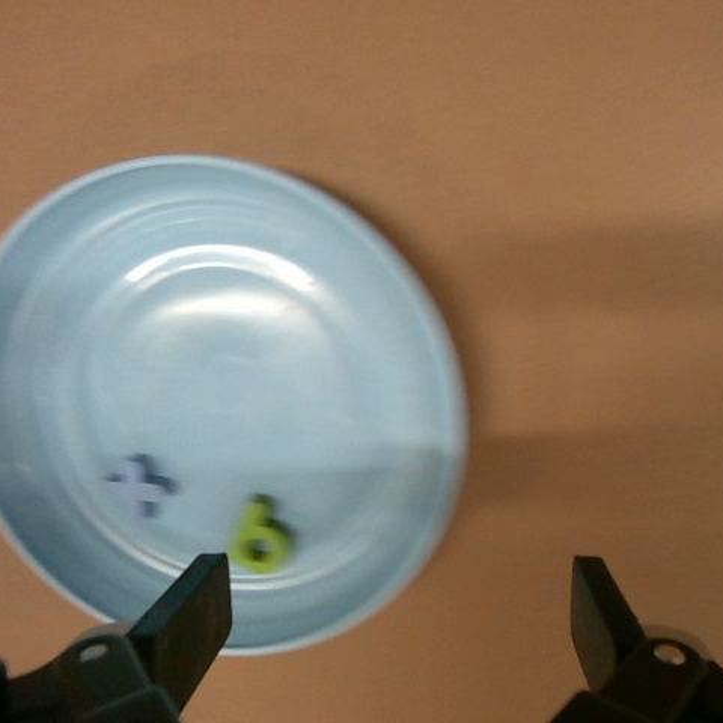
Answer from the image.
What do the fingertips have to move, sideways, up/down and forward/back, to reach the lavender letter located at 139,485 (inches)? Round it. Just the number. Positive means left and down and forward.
[5, 0, 3]
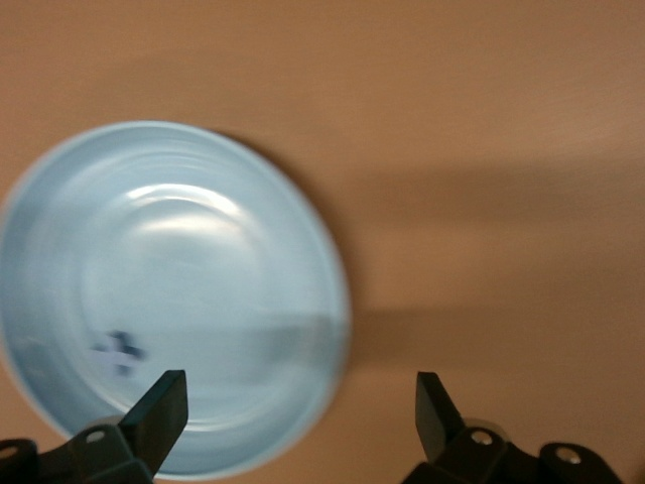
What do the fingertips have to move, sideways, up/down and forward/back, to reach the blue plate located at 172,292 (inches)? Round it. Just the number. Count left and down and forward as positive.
[3, -1, 3]
